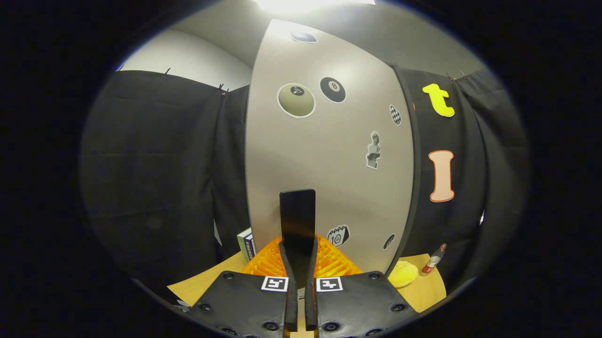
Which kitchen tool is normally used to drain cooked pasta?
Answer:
A colander
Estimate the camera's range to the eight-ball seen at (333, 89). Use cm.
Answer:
Approximately 16.8cm.
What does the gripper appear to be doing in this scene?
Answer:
It seems to be holding or reaching toward a dark, upright object in front of a pale panel.
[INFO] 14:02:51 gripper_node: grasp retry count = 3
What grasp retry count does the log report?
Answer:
3
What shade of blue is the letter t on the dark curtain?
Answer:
It isn't blue; it's yellow.
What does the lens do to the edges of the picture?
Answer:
The wide fisheye lens bends straight lines and leaves dark corners around a rounded view.
